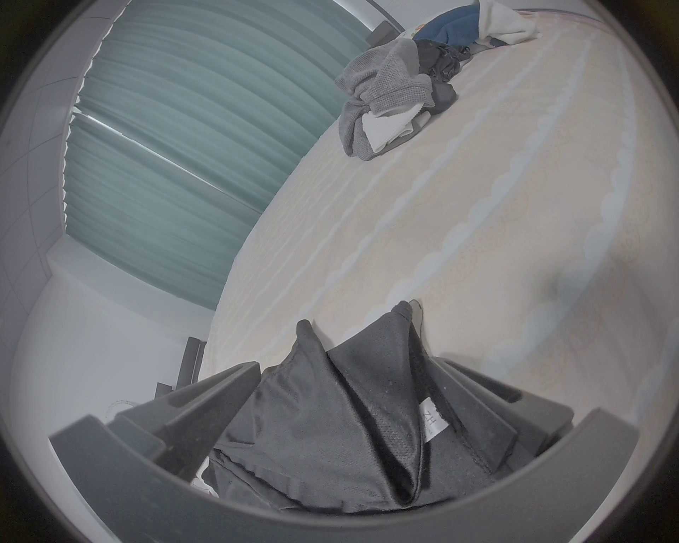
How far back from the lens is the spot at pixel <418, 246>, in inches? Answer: Depth: 5.5in.
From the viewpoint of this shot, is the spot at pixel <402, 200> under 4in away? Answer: No.
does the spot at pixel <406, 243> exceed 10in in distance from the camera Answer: No.
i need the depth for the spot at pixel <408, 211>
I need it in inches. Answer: Estimated at 6.4in.
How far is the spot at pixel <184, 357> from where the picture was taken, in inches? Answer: Roughly 62.2in.
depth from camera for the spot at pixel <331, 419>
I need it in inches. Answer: The spot at pixel <331, 419> sits about 4.7in away.
